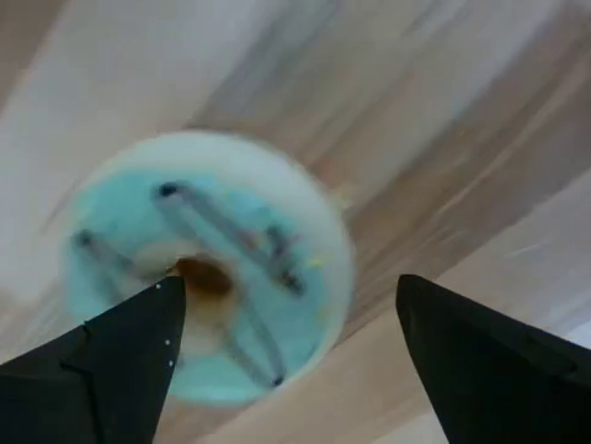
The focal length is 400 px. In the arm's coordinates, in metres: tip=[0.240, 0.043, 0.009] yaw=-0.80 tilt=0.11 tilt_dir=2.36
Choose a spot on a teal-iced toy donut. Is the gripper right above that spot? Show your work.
Teal-iced toy donut: at (212, 267)
Where the gripper would land: (294, 295)
Gap right in the picture ≈ -0.021 m
Gap up in the picture ≈ 0.010 m
Picture right, in the arm's axes = (cos(yaw), sin(yaw)) = (cos(-0.80), sin(-0.80)) = (0.697, -0.717)
Picture up, in the arm's axes = (-sin(yaw), cos(yaw)) = (0.717, 0.697)
Move = gap right × picture right + gap up × picture up = -0.021 × (0.697, -0.717) + 0.010 × (0.717, 0.697) = (-0.007, 0.022) m
New position = tip + move = (0.240, 0.043) + (-0.007, 0.022) = (0.233, 0.065) m
Distance to move = √((-0.007)² + 0.022²) = 0.023 m
Lined up (within 0.02 m)? 0.023 ≥ 0.02, so no
